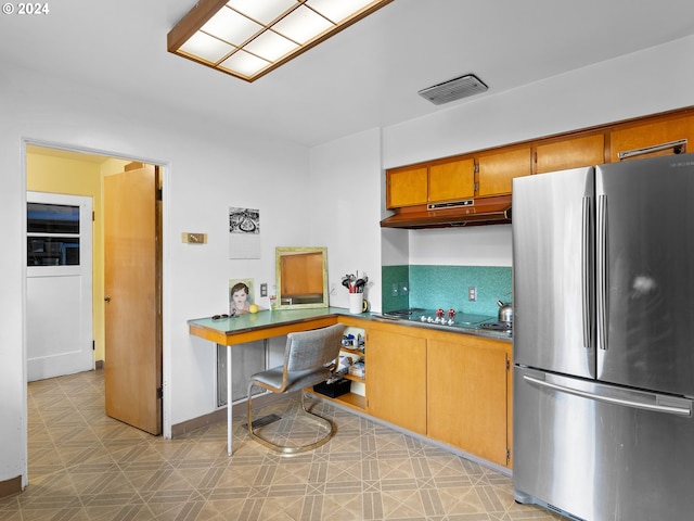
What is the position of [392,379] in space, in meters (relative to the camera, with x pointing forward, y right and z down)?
(3.14, 0.37, 0.97)

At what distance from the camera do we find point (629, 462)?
184cm

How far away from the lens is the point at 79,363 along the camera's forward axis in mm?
4730

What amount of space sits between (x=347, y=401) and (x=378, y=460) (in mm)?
846

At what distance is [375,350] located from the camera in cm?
327

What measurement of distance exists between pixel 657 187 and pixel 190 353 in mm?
3280

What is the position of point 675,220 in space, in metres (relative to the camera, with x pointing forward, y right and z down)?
(1.75, 1.49, -0.18)

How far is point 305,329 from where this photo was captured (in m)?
3.33

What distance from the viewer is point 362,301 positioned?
3574 mm

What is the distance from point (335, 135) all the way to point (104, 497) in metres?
3.34

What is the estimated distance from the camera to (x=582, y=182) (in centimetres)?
198

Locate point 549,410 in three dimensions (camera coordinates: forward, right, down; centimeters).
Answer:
(209, 110, 82)

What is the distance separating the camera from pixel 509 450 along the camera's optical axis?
8.06ft

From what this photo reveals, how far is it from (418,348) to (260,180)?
217 cm

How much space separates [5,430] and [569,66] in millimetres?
4157

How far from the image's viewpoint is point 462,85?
2682 millimetres

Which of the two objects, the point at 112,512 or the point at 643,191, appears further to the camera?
the point at 112,512

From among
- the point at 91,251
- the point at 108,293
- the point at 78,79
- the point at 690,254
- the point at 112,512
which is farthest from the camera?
the point at 91,251

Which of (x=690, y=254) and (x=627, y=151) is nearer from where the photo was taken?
(x=690, y=254)

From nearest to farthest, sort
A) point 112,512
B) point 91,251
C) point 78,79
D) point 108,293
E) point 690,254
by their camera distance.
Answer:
1. point 690,254
2. point 112,512
3. point 78,79
4. point 108,293
5. point 91,251

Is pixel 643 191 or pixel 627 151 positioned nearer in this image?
pixel 643 191

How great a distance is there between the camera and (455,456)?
2781 millimetres

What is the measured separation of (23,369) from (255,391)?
181cm
